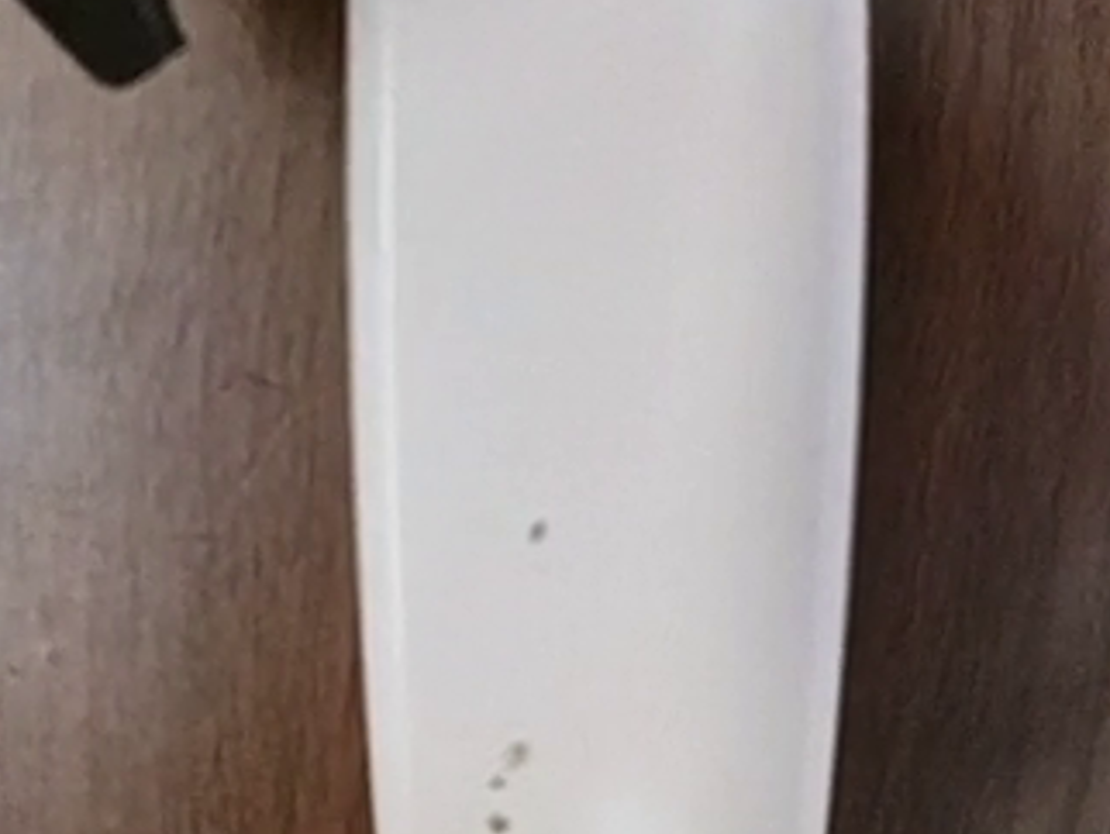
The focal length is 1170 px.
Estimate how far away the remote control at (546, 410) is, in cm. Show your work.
Physical span ≈ 2.8 cm
Endpoints: (353, 410), (856, 410)
Span in pixels = 856 − 353 = 503 px
Distance = focal length × physical span / span in pixels = 1170 × 2.8 / 503 = 6.5 cm
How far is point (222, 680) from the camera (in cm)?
9.0
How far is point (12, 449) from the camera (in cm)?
8.6
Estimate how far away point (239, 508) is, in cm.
8.8
